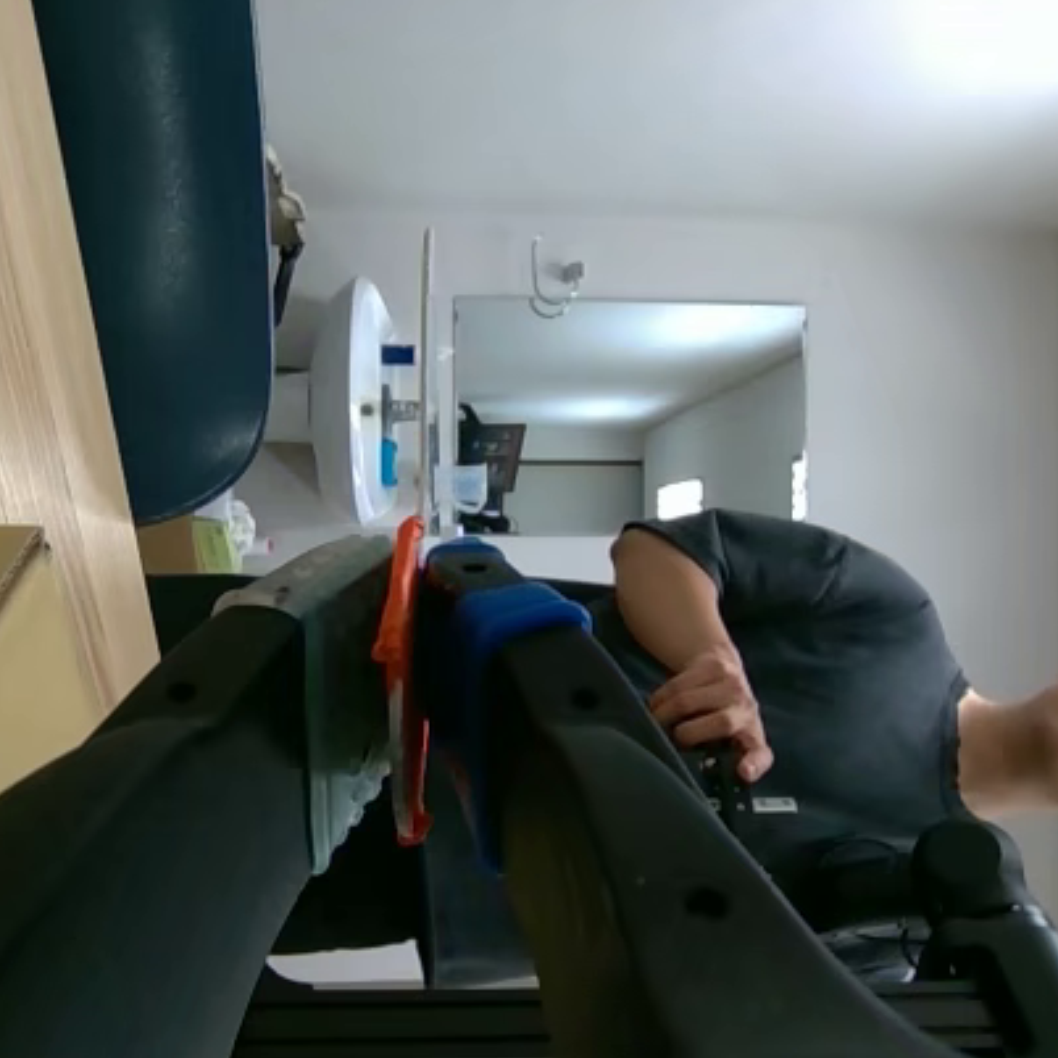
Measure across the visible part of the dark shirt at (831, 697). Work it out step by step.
True size: about 36.0 cm
Edge pixels: (770, 519), (880, 837)
Size in pixels = sqrt((880 - 770)^2 + (837 - 519)^2) = 336 px
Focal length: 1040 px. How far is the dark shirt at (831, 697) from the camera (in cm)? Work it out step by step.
Distance = focal length * true size / size in pixels = 1040 * 36.0 / 336 = 111.4 cm
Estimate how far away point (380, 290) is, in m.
2.892
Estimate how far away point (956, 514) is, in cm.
290.6
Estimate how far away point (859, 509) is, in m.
2.912
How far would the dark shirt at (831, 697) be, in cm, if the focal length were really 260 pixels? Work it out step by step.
Distance = focal length * true size / size in pixels = 260 * 36.0 / 336 = 27.9 cm
